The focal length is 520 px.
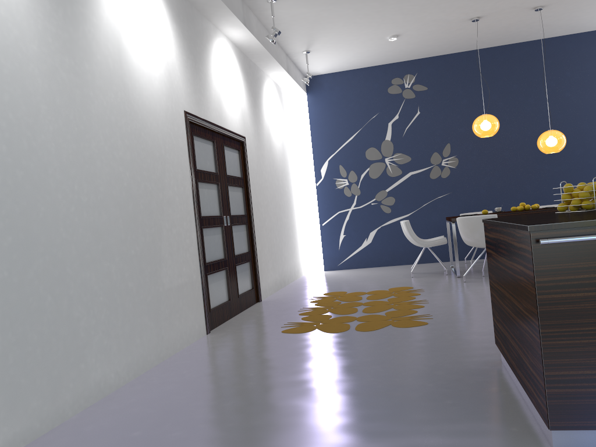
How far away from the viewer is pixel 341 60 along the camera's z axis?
849 centimetres

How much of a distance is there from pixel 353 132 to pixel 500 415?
23.7 feet

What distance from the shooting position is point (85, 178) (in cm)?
318

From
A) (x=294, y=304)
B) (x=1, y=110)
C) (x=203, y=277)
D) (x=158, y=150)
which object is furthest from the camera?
(x=294, y=304)

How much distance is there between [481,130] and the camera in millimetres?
7064

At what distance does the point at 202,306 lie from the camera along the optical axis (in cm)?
469

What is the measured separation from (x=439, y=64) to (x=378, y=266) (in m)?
3.61

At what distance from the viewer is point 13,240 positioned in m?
2.56

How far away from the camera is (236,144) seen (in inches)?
241

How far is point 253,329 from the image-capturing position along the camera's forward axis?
4738 millimetres

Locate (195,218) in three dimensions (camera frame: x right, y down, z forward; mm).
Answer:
(-934, -45, 4717)

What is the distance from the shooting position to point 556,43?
8.34 meters

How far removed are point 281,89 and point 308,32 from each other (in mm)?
1692

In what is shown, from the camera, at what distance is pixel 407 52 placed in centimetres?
838

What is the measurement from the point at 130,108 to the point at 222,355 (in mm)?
1957

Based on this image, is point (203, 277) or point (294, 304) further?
point (294, 304)

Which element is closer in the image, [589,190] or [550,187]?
[589,190]

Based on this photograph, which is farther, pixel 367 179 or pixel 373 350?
pixel 367 179

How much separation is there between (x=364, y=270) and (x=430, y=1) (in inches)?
170

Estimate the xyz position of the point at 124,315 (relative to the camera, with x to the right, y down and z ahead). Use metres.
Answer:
(-1.16, 0.62, 3.45)

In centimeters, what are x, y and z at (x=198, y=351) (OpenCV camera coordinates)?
(-79, 102, 411)

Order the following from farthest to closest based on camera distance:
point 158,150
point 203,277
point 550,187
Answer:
point 550,187, point 203,277, point 158,150

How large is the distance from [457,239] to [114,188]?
260 inches
